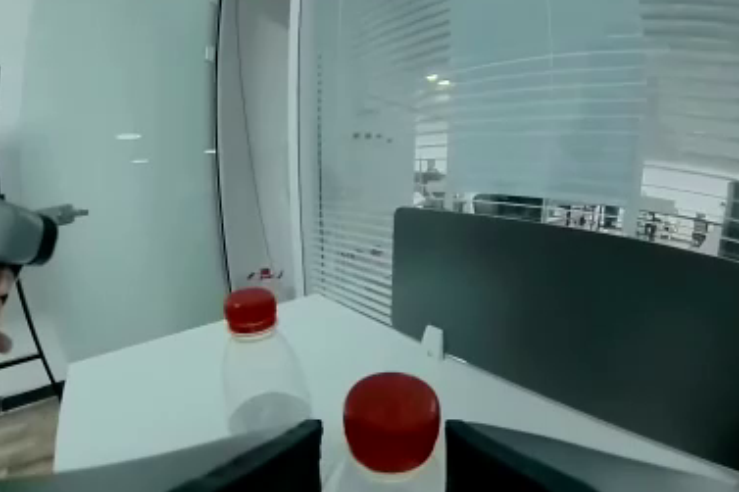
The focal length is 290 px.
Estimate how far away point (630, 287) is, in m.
0.280
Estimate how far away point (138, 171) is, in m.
1.102
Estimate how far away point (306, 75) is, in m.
0.692
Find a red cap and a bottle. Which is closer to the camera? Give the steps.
Red cap: at (393, 416), depth ≈ 9.5 cm
Bottle: at (265, 389), depth ≈ 17.4 cm
Compare the depths: 9.5 < 17.4
Answer: red cap
